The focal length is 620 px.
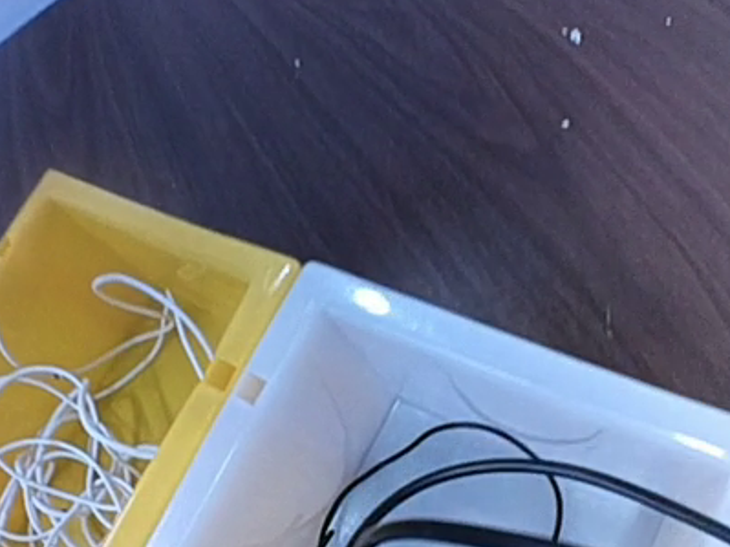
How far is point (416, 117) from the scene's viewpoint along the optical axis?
0.888 ft

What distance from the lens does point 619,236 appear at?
21.7 cm

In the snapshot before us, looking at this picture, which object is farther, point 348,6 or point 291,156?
point 348,6

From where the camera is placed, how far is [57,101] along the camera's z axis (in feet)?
1.219

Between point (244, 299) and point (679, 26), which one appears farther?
point (679, 26)

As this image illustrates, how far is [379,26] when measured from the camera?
0.307 m

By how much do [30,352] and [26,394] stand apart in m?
0.016

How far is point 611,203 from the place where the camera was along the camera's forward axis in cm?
22.4

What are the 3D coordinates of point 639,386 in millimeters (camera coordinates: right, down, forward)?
(56, 23, 118)

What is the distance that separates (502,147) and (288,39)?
0.145 meters

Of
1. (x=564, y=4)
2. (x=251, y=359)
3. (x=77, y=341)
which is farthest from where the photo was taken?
(x=564, y=4)

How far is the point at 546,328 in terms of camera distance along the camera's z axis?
210mm

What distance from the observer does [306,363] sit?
0.150 meters

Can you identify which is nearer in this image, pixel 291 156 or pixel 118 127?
pixel 291 156

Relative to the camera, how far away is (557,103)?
0.253 metres

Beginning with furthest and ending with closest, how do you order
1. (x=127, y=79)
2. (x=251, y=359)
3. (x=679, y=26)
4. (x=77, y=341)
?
1. (x=127, y=79)
2. (x=679, y=26)
3. (x=77, y=341)
4. (x=251, y=359)

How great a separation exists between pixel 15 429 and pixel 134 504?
0.322 ft

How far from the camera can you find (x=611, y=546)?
16.8cm

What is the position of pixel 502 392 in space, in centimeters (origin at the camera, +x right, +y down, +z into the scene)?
(3.0, 2.6, 13.1)

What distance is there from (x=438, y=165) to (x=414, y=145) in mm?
16

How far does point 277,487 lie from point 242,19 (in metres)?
0.289

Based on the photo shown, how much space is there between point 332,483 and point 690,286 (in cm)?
14.0

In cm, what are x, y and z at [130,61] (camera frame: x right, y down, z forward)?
(-14.9, -13.7, 36.4)
